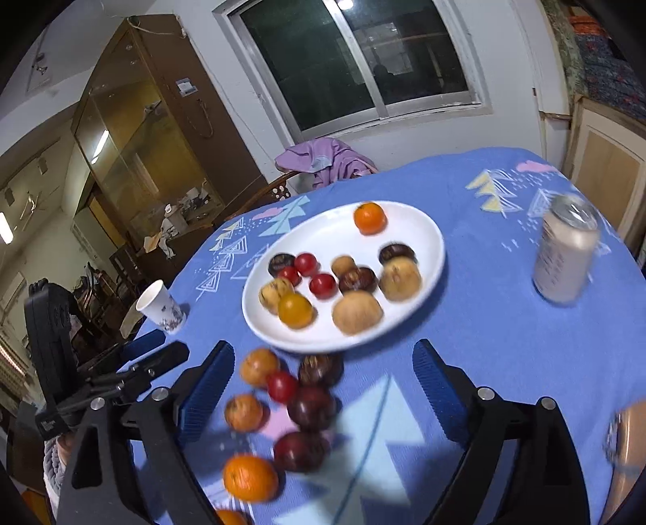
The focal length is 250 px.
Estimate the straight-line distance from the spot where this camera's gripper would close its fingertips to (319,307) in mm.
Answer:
158

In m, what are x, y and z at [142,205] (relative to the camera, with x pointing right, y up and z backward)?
(-1.363, 0.521, -1.440)

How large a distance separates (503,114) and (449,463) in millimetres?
1411

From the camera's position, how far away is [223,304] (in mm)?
392

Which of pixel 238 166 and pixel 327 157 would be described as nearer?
pixel 327 157

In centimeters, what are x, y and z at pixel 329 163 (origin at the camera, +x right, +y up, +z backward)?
(2.0, 48.2, -100.0)

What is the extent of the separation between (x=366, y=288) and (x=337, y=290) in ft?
0.157

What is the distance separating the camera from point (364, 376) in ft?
0.692

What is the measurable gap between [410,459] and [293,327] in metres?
0.179

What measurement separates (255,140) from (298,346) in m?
1.455

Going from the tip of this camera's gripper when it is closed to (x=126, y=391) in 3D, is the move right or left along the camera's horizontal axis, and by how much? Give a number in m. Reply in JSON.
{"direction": "left", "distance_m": 0.127}

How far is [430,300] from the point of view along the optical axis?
24.0cm

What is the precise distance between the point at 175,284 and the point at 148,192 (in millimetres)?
1311

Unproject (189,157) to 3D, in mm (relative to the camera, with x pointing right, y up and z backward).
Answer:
(-671, 587, -1002)

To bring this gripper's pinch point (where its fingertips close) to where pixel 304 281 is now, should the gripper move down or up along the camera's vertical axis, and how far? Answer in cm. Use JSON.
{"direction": "up", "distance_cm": 2.9}

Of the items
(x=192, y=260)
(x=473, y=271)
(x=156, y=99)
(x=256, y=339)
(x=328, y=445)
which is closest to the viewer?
(x=328, y=445)

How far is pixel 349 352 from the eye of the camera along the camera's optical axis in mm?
236

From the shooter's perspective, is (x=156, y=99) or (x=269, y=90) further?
(x=269, y=90)

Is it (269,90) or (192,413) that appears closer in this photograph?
(192,413)

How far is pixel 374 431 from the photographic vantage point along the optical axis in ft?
0.554

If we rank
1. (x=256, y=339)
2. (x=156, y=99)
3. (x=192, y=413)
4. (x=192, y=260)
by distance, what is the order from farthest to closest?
(x=156, y=99) > (x=192, y=260) > (x=256, y=339) > (x=192, y=413)

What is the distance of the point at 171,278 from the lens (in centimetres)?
151.8

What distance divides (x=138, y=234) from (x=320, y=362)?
212.1 centimetres

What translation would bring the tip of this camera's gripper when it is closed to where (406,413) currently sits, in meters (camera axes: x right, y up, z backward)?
(0.064, -0.074, -0.041)

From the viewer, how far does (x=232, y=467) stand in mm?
144

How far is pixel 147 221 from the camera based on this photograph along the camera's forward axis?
154.6 centimetres

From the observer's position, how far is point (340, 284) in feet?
0.895
